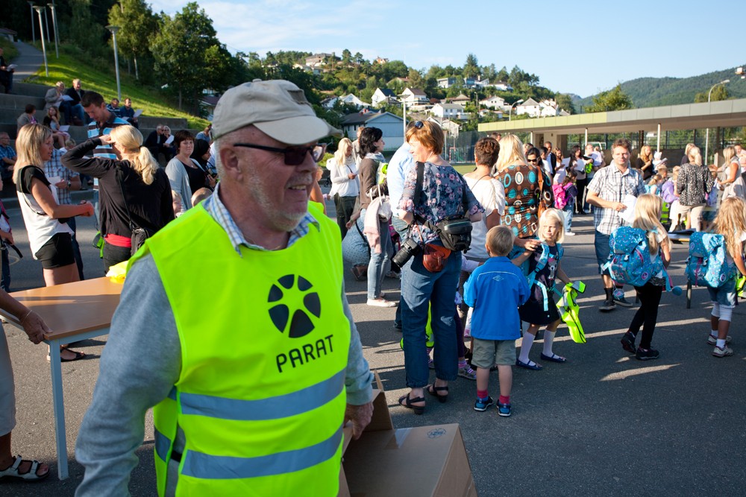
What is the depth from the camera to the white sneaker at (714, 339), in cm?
563.7
